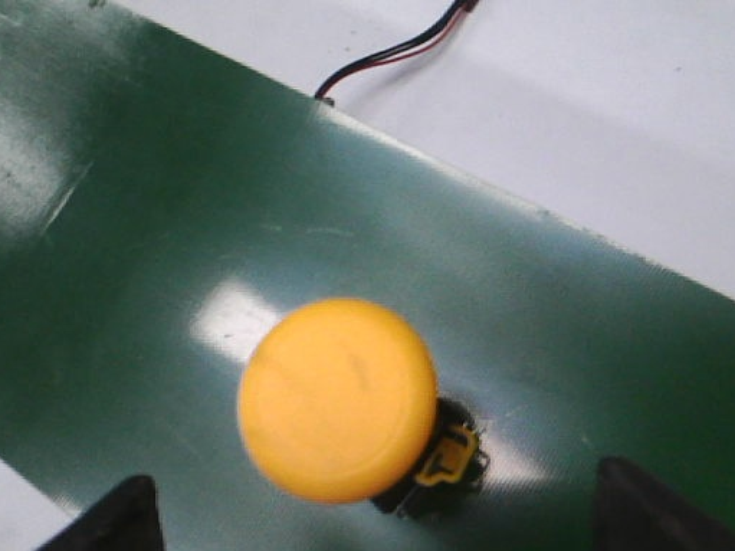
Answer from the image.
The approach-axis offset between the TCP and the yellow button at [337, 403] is 18 millimetres.
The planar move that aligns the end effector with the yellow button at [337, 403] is 9 millimetres to the left and 13 millimetres up.
